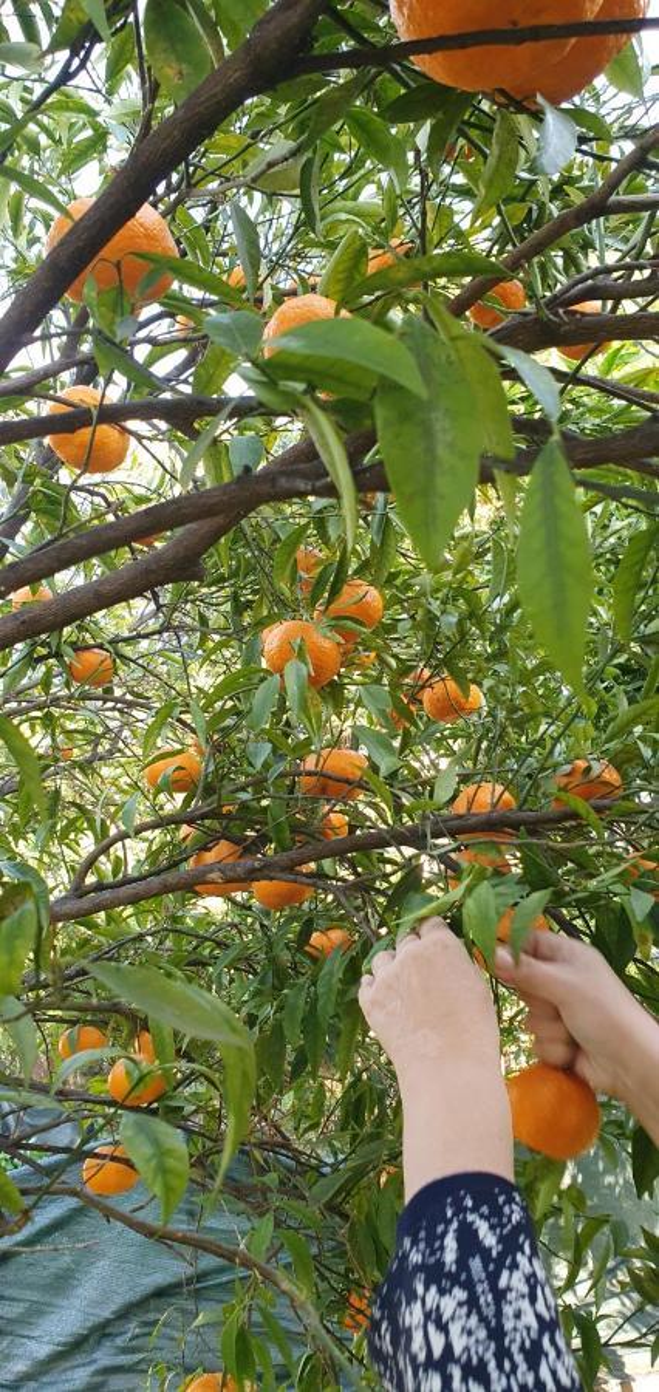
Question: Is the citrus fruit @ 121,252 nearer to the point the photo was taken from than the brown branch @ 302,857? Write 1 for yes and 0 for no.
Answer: 1

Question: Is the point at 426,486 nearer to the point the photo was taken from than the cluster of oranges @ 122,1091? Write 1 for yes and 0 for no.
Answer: 1

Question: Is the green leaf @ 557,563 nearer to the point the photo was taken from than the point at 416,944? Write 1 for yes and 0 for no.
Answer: 1

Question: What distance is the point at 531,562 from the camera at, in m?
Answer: 0.676 m

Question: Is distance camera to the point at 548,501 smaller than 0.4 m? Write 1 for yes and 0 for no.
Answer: 0

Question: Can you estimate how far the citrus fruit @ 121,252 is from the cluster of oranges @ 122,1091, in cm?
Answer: 73.6 cm

